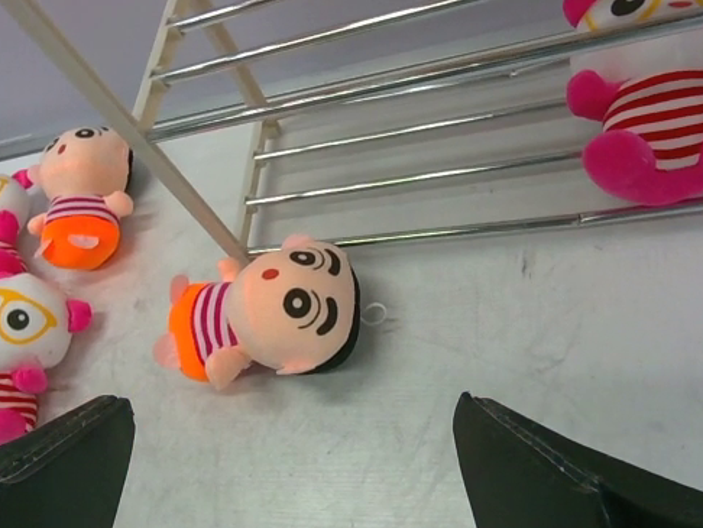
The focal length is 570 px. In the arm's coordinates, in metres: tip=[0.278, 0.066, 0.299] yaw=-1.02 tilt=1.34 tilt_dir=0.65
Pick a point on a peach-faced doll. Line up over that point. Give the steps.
Peach-faced doll: pixel (282, 311)
Where the gripper would land: (458, 524)
Error right in the picture ≈ -0.096 m
Error up in the picture ≈ 0.146 m
Picture right, in the arm's axes = (cos(yaw), sin(yaw)) = (cos(-1.02), sin(-1.02)) = (0.523, -0.852)
Picture up, in the arm's axes = (-sin(yaw), cos(yaw)) = (0.852, 0.523)
Move = error right × picture right + error up × picture up = -0.096 × (0.523, -0.852) + 0.146 × (0.852, 0.523) = (0.074, 0.158) m
Target = tip + move = (0.278, 0.066) + (0.074, 0.158) = (0.352, 0.224) m
Distance to move = √(0.074² + 0.158²) = 0.174 m
Lined up before moving (within 0.02 m)? 0.174 ≥ 0.02, so no
